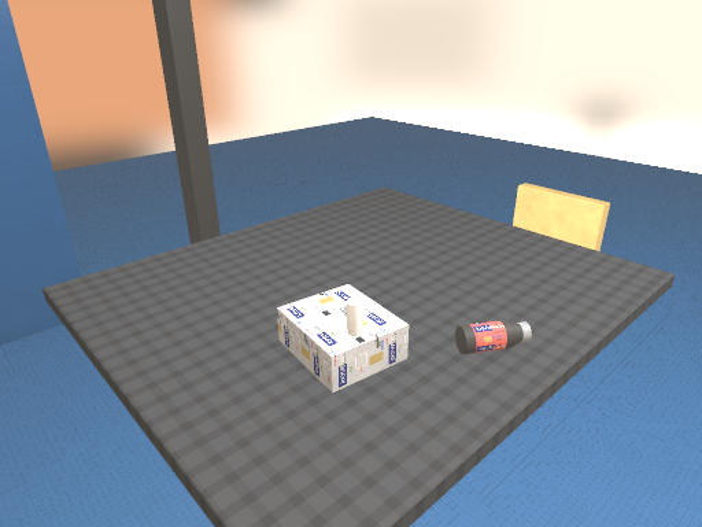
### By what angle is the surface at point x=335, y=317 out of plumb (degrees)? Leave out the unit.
90

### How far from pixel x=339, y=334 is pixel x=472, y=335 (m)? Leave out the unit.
0.196

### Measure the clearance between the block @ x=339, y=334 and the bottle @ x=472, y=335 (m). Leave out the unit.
0.082

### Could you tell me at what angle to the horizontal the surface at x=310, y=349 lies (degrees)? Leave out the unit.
89

